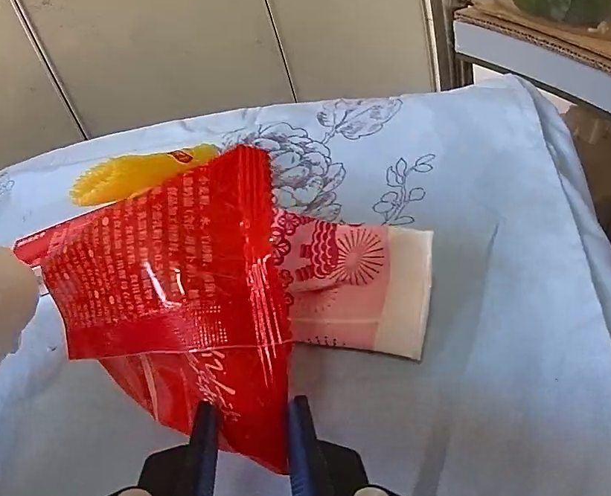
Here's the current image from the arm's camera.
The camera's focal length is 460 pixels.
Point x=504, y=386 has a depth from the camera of 15.0 centimetres.
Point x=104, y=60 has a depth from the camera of 66.1 centimetres.
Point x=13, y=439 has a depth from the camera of 17.4 centimetres.
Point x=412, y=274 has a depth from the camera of 16.7 centimetres.
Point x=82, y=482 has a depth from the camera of 15.4 centimetres.
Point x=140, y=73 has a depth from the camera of 70.5 centimetres.
